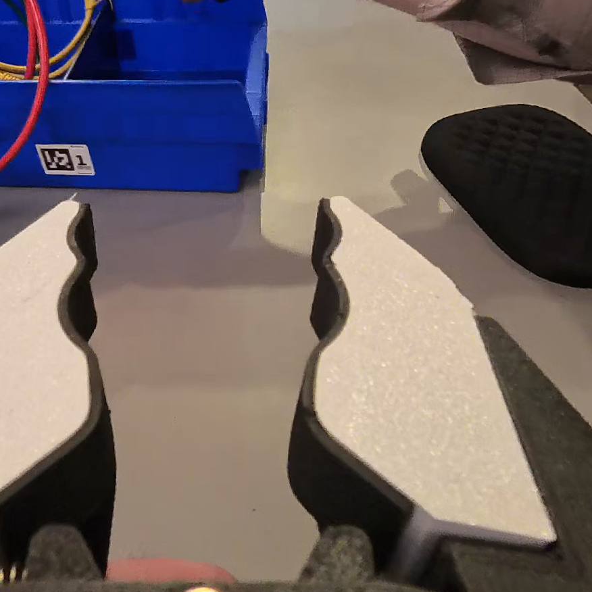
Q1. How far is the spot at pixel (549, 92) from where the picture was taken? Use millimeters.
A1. Close to 539mm.

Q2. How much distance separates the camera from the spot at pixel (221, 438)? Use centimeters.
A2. That's 29.6cm.

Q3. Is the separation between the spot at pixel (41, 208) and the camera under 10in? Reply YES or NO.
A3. NO.

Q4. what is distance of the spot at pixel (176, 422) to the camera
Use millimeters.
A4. Roughly 300mm from the viewpoint.

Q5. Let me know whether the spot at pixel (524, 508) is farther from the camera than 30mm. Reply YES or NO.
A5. YES.

